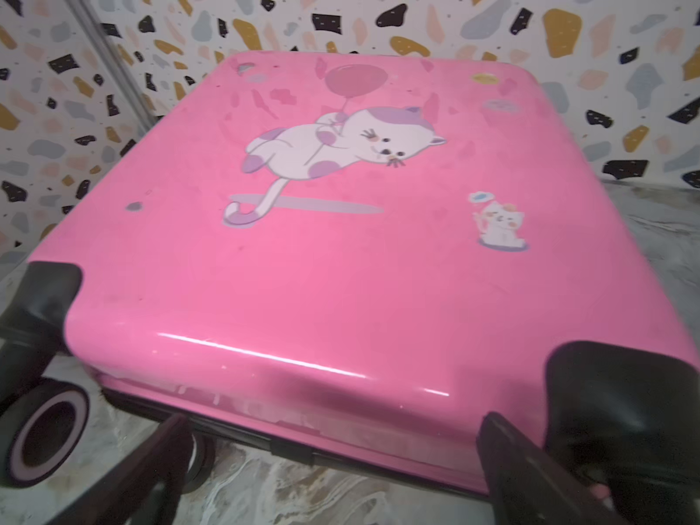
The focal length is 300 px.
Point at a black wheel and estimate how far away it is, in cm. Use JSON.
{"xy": [33, 437], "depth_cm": 16.9}
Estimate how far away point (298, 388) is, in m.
0.14
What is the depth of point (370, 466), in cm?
18.0
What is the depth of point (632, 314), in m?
0.13
